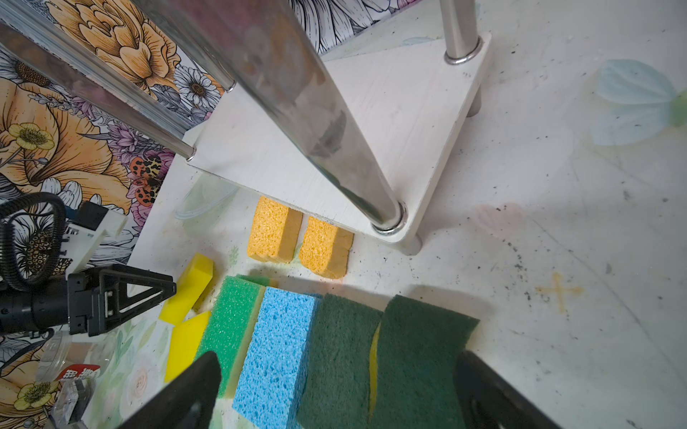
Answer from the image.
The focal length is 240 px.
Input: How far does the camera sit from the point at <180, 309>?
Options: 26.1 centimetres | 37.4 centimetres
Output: 37.4 centimetres
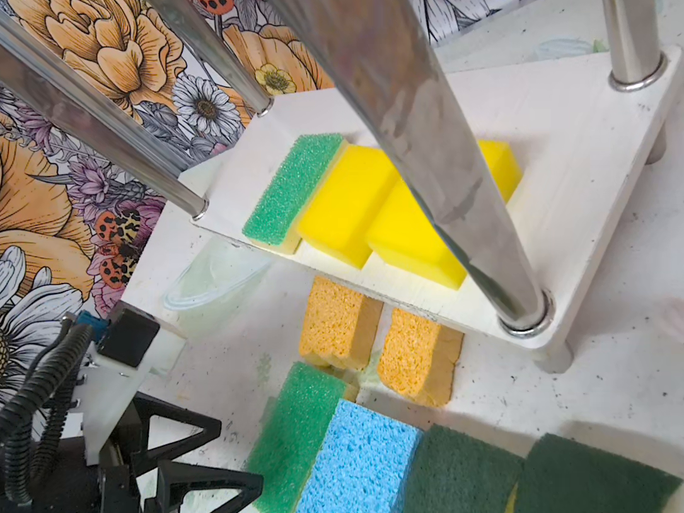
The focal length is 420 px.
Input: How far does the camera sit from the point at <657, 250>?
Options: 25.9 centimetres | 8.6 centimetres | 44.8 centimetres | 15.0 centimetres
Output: 25.9 centimetres
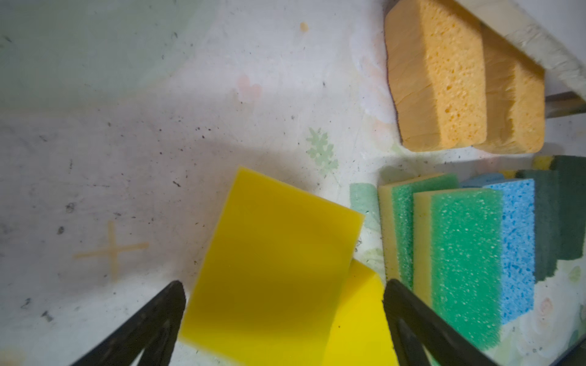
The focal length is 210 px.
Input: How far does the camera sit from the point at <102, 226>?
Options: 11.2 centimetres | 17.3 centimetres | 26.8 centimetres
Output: 11.2 centimetres
